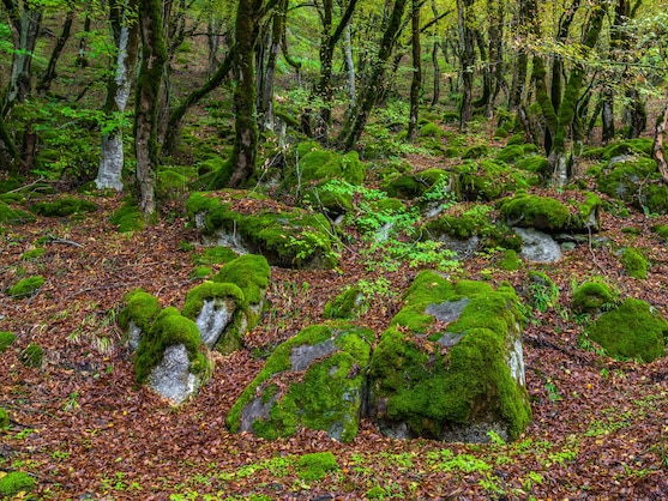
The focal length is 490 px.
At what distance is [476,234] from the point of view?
10.2m

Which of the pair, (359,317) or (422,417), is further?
(359,317)

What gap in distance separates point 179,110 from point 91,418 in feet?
36.6

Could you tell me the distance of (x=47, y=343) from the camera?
6880mm

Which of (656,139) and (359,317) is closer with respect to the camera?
(359,317)

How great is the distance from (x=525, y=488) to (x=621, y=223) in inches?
344

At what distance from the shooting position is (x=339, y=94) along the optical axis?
64.2 feet

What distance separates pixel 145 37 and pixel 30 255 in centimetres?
483

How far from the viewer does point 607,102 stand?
1764 cm

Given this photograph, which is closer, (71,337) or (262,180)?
(71,337)

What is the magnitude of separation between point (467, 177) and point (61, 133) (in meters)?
10.8

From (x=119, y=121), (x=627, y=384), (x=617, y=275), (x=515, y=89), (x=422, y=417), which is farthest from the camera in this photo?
(x=515, y=89)

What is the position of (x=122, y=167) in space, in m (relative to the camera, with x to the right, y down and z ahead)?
(-5.85, -2.31, 13.48)

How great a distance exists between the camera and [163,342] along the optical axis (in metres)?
6.47

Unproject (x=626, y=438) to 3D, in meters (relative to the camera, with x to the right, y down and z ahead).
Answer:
(2.97, 1.91, 4.93)

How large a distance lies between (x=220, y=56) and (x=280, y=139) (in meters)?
21.7

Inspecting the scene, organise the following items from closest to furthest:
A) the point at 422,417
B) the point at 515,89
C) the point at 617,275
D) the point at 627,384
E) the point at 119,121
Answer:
1. the point at 422,417
2. the point at 627,384
3. the point at 617,275
4. the point at 119,121
5. the point at 515,89

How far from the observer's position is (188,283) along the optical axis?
8214mm

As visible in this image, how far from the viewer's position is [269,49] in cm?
1382

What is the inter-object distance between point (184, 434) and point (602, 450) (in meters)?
4.48

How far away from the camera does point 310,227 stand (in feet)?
30.9

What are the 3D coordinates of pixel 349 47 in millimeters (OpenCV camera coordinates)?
(524, -6839, 16342)

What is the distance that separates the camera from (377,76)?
13.4 meters
